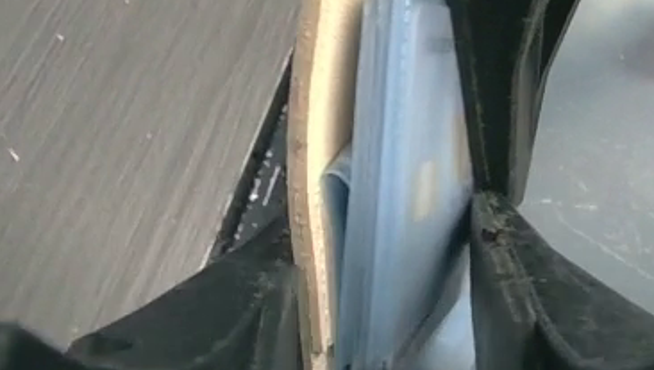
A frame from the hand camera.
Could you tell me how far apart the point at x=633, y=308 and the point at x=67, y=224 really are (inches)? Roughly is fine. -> 15 inches.
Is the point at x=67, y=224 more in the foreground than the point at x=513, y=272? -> No.
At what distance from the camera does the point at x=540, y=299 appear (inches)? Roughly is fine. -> 3 inches.
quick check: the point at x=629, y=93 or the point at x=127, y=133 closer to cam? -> The point at x=127, y=133.
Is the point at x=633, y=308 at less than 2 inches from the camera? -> No.
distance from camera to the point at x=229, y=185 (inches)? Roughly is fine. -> 19 inches.
